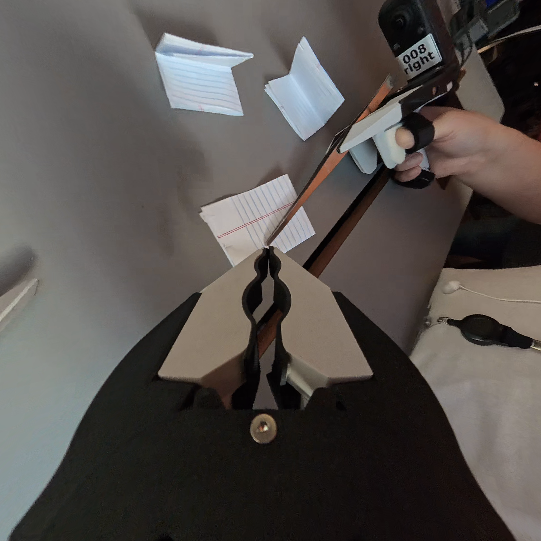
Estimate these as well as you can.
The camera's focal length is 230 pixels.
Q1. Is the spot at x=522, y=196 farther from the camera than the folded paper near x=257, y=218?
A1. Yes.

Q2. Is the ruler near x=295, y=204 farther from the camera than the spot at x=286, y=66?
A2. No.

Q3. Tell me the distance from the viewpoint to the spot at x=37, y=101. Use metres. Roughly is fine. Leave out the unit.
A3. 0.14

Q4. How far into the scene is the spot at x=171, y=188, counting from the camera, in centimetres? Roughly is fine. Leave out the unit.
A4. 17

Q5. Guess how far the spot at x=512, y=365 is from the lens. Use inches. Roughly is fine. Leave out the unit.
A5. 8

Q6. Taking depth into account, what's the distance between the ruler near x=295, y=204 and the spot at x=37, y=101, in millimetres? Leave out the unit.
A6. 188

